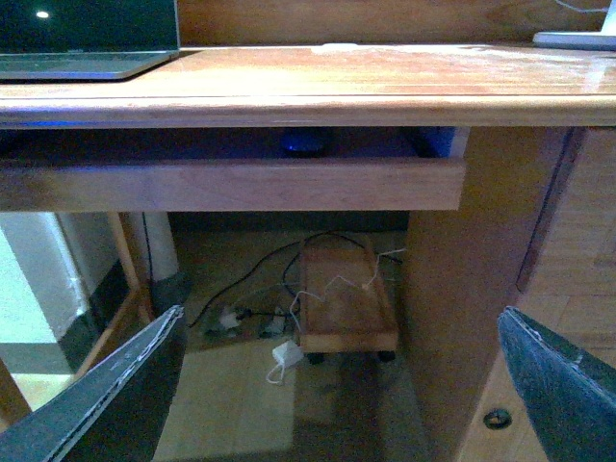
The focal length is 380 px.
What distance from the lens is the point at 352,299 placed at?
43.30 inches

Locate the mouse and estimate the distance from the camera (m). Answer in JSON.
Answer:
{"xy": [303, 145], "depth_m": 0.370}

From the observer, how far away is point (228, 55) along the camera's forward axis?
2.022 feet

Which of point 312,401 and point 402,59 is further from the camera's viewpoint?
point 312,401

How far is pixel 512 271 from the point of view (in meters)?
0.474

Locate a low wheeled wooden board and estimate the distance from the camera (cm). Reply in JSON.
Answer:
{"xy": [345, 294], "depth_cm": 112.0}

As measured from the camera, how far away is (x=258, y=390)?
982 mm

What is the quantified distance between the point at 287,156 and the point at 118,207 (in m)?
0.172

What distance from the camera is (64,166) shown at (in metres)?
0.358

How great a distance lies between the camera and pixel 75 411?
0.064 metres

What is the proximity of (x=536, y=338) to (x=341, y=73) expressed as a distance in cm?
43.2

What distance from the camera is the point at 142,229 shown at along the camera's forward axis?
3.477 ft

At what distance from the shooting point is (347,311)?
1.062 meters

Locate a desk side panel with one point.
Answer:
(480, 279)

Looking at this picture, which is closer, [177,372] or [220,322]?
[177,372]

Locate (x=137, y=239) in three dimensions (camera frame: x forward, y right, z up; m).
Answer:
(1.071, -0.480, -0.010)

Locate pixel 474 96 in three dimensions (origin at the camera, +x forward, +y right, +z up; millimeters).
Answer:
(338, 147, 124)

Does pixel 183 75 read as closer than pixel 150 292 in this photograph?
Yes

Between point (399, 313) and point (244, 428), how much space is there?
1.698 ft

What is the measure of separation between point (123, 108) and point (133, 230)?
79.1 cm
